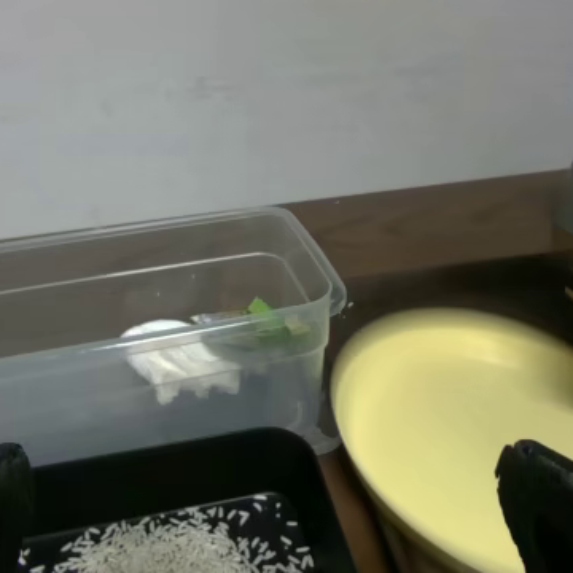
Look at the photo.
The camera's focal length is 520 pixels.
Input: How far left or right of the fingertips is the white tissue (centimetres)?
Output: left by 3.9
Input: How far ahead along the tool axis is the white tissue from the TCP (centimetres)? Leave out the unit.
Output: 14.4
